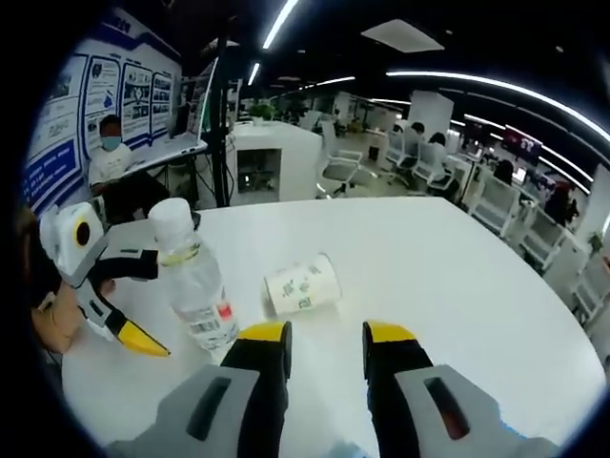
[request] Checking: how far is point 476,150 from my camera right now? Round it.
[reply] 9 ft
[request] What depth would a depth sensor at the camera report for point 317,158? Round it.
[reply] 6 ft
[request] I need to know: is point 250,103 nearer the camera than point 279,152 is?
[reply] No
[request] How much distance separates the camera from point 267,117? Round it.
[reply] 8 ft
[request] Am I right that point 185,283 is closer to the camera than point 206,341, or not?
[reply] Yes
